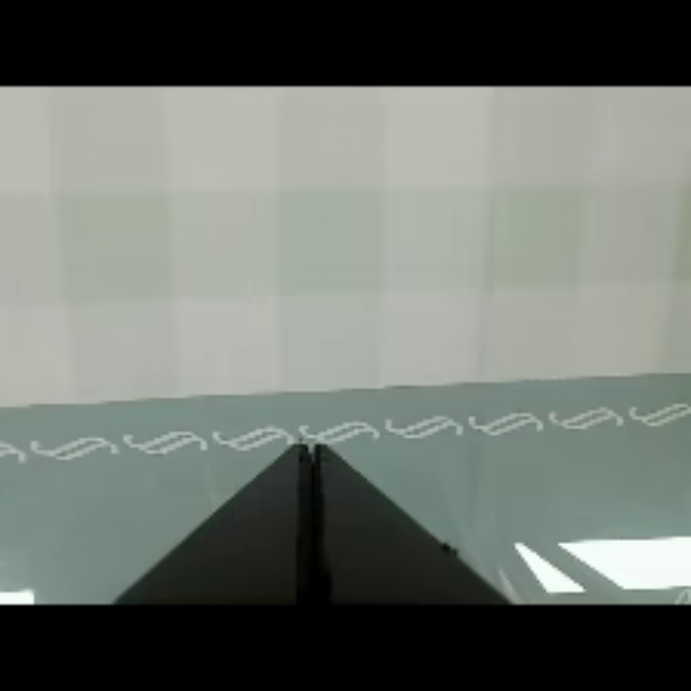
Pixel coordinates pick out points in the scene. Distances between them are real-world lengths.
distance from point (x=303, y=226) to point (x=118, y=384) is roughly 95 millimeters
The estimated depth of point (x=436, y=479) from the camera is 318 millimeters.
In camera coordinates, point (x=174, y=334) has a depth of 287 millimeters.
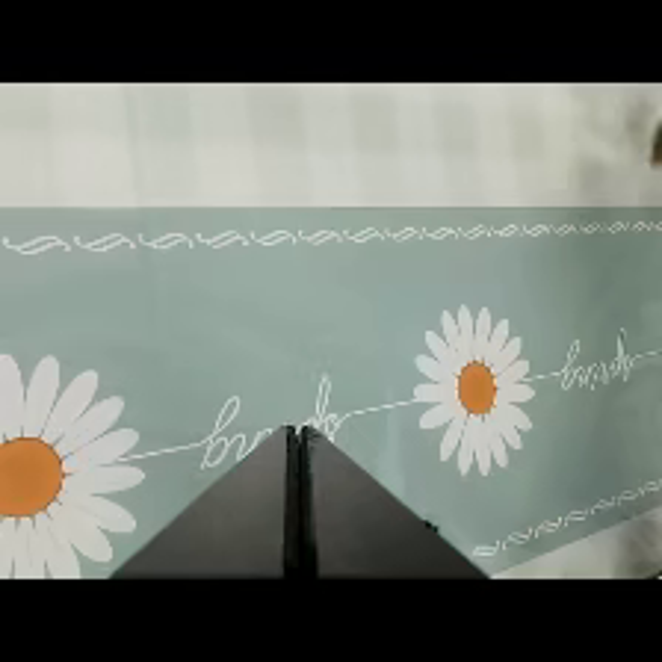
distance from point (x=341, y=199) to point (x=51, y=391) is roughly 221 millimeters
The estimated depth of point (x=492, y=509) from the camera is 510 millimeters.
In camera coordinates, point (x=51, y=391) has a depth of 357 millimeters.
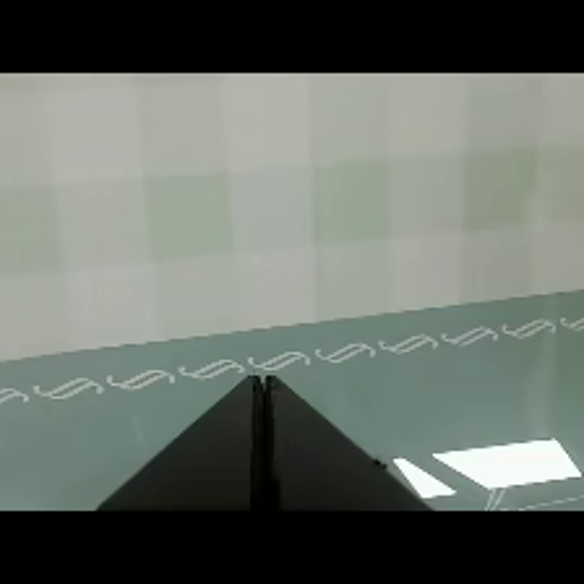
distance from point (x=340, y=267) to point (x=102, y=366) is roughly 128 millimeters
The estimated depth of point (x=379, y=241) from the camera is 319 millimeters.
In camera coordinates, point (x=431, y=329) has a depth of 337 millimeters.
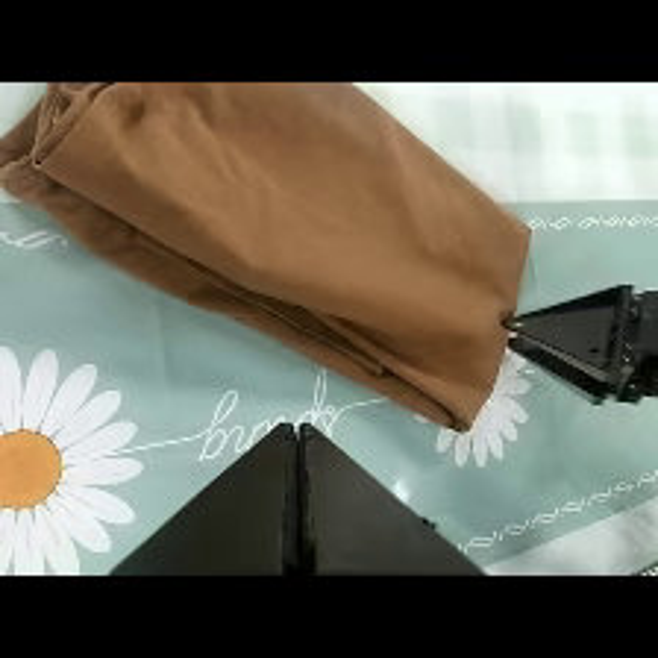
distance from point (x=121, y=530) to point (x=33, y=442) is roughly 65 millimeters
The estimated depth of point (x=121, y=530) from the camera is 369 millimeters.
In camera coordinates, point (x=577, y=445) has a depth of 568 millimeters.
